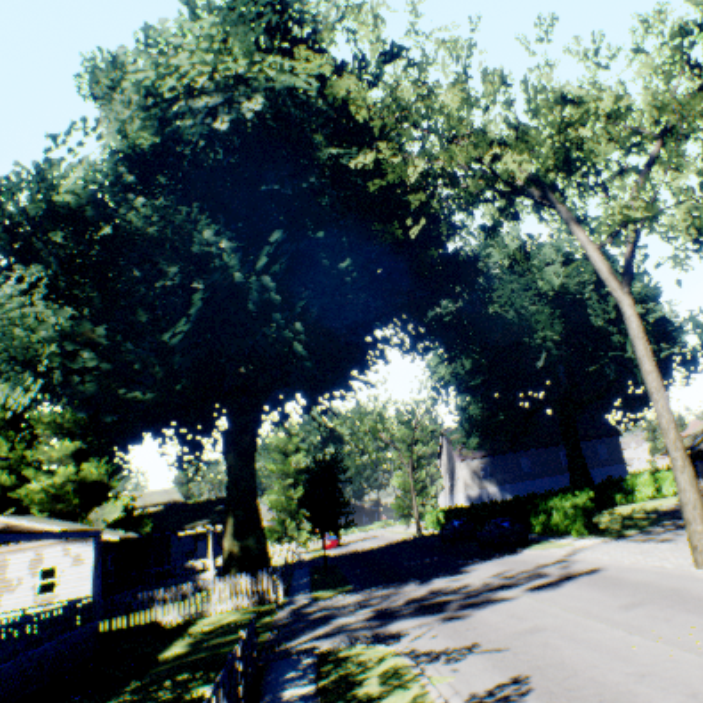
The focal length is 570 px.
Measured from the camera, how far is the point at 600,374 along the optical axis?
55.5 meters

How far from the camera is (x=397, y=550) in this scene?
47674 millimetres

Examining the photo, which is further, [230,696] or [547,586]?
[547,586]

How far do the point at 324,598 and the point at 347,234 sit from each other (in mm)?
18682

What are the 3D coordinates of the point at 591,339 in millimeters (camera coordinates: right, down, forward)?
(20776, -1158, 46653)

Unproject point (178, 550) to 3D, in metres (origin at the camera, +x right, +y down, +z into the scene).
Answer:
(-18.58, 21.75, 70.47)

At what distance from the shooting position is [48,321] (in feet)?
98.4

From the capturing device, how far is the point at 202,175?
77.4 feet

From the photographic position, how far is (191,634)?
24.7m

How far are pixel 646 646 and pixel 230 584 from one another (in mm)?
24223

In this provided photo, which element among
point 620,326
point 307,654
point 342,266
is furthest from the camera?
point 620,326

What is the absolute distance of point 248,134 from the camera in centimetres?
2631

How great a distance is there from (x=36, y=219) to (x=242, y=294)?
26.7 feet

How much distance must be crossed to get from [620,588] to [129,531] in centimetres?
3655

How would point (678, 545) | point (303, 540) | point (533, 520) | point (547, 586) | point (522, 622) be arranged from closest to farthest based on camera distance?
point (522, 622), point (547, 586), point (678, 545), point (533, 520), point (303, 540)

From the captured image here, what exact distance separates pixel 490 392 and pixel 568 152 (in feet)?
120

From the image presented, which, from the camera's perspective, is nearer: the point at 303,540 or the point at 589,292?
the point at 589,292

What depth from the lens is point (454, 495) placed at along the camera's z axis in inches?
2730

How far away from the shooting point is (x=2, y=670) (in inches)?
700

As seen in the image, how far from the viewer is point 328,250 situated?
3322cm

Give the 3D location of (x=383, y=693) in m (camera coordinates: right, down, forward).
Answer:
(0.72, 6.35, 11.52)

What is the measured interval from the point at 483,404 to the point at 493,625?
46.2m

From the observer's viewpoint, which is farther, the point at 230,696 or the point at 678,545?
the point at 678,545
